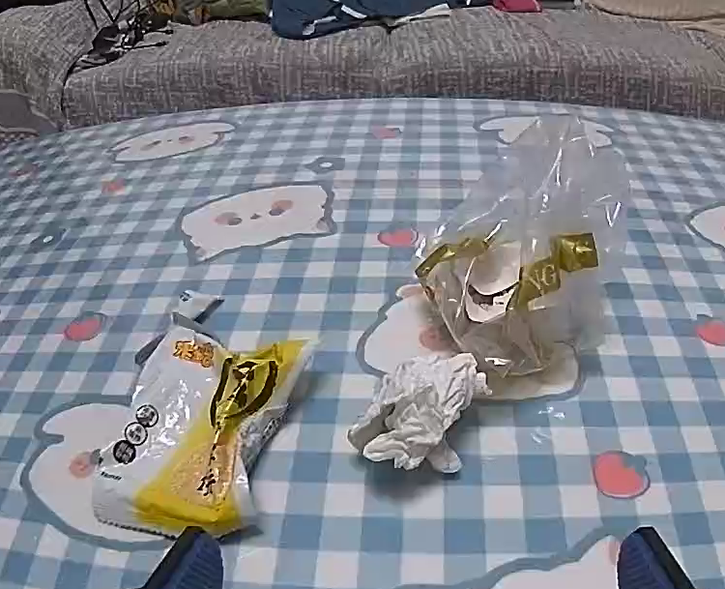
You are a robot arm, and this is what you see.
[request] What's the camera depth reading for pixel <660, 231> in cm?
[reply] 35.1
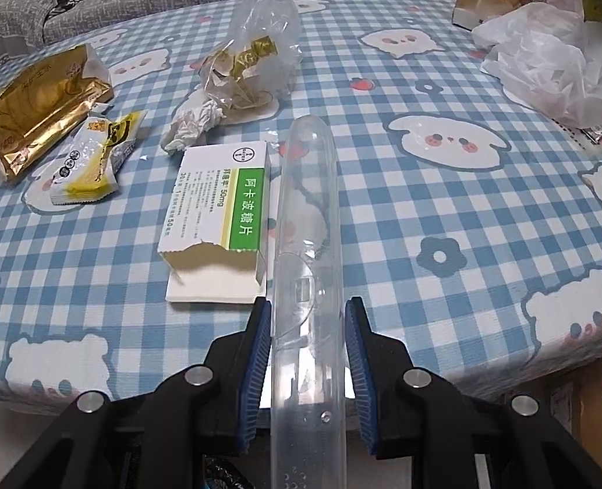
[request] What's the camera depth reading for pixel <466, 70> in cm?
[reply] 34.5
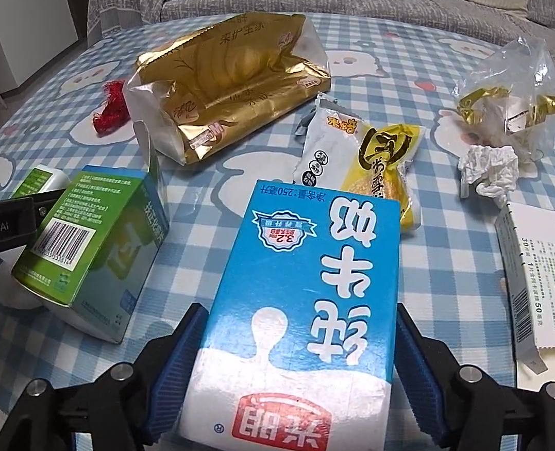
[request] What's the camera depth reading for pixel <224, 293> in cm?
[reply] 10.9
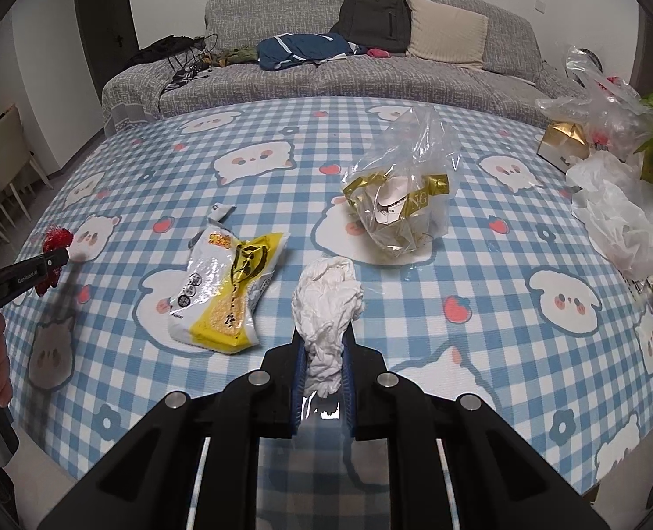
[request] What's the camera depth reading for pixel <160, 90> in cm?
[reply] 75.5
